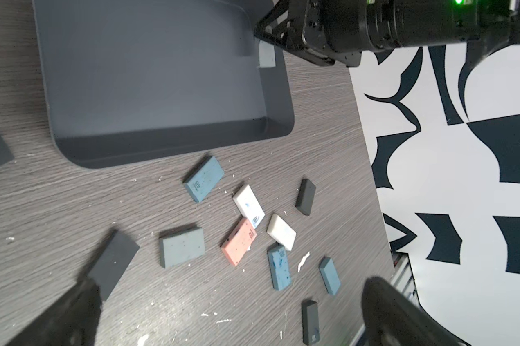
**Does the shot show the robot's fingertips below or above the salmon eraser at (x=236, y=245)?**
In the shot, the robot's fingertips are below the salmon eraser at (x=236, y=245).

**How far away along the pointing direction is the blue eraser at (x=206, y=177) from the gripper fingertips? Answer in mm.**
About 184 millimeters, forward only.

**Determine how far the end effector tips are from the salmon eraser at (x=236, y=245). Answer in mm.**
Approximately 222 millimeters.

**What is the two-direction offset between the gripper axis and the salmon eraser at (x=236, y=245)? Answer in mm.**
Shift 12 millimeters right and 150 millimeters down.

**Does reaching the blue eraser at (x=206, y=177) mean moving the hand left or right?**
Going by the photo, left.

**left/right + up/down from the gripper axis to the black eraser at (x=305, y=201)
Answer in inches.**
Go 4.6 inches right and 6.7 inches down.

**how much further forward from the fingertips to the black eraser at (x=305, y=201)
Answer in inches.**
Roughly 10.3 inches.

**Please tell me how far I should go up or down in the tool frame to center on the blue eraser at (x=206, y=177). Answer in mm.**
Move 78 millimeters down.

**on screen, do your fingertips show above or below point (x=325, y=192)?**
The fingertips appear below point (x=325, y=192) in the photo.

